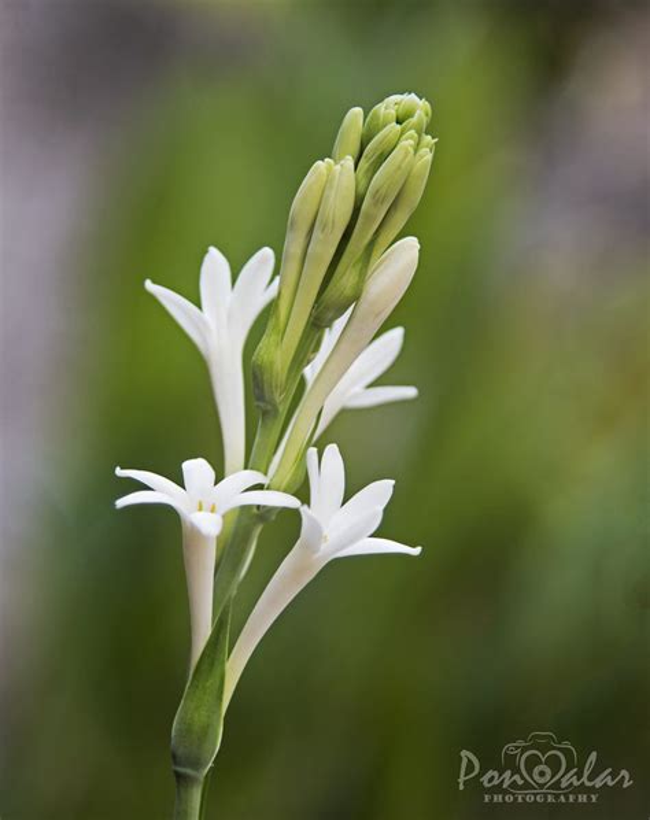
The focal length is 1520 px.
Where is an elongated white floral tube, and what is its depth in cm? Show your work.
Pixel: (351, 342)
Edge pixels: (272, 484), (412, 237)
Size in pixels = √((412 − 272)² + (484 − 237)²) = 284 px
Actual size ≈ 5.8 cm
Distance from the camera = focal length × actual size ÷ size in pixels = 1520 × 5.8 ÷ 284 = 31.0 cm
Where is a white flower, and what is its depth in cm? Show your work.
Pixel: (318, 546)
Edge pixels: (225, 702), (384, 480)
Size in pixels = √((384 − 225)² + (702 − 480)²) = 273 px
Actual size ≈ 5.4 cm
Distance from the camera = focal length × actual size ÷ size in pixels = 1520 × 5.4 ÷ 273 = 30.1 cm
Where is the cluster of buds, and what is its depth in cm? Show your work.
Pixel: (342, 233)
Edge pixels: (259, 406), (410, 93)
Size in pixels = √((410 − 259)² + (406 − 93)²) = 348 px
Actual size ≈ 7.0 cm
Distance from the camera = focal length × actual size ÷ size in pixels = 1520 × 7.0 ÷ 348 = 30.6 cm
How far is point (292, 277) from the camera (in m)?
0.313
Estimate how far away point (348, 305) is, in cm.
30.8
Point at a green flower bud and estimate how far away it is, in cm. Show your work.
Pixel: (321, 250)
Edge pixels: (285, 362), (348, 157)
Size in pixels = √((348 − 285)² + (362 − 157)²) = 214 px
Actual size ≈ 4.3 cm
Distance from the camera = focal length × actual size ÷ size in pixels = 1520 × 4.3 ÷ 214 = 30.5 cm
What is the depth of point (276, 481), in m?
0.308
